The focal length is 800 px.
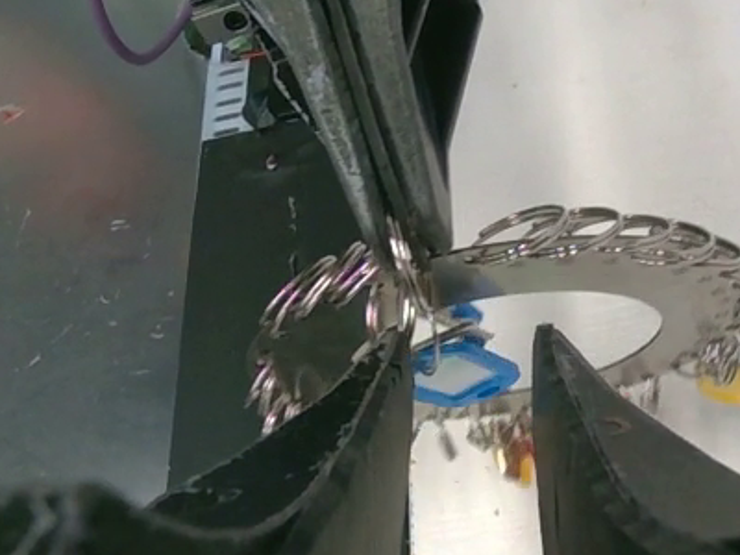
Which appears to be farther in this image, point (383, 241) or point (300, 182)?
point (300, 182)

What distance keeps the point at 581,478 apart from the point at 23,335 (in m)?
0.471

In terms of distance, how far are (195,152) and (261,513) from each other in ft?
1.477

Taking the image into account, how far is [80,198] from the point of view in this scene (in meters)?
0.519

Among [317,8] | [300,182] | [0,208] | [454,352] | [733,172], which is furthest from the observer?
[0,208]

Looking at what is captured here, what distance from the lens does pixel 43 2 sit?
60.4 centimetres

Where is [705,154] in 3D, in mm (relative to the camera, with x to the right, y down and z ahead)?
(169, -62, 382)

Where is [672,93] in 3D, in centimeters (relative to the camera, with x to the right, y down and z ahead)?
(15.9, -9.7, 40.0)

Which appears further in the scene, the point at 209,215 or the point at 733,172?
the point at 209,215

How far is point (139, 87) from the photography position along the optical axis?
1.767 ft

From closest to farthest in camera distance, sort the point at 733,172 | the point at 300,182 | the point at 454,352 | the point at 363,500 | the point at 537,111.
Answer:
the point at 363,500
the point at 454,352
the point at 733,172
the point at 537,111
the point at 300,182

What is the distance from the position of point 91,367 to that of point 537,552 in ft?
0.874

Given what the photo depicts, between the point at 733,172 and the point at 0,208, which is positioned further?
the point at 0,208

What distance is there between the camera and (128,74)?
546 millimetres

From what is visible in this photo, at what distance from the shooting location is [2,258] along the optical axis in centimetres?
52.4

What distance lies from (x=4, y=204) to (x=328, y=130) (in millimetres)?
448

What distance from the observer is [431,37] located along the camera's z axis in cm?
18.9

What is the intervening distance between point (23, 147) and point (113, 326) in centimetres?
16.2

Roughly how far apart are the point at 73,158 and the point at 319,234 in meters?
0.190

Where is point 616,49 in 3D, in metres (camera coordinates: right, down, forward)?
(0.136, -0.126, 0.422)

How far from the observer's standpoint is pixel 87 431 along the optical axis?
455mm

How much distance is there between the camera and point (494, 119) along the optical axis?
1.422 feet

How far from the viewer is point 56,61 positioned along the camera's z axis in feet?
1.886
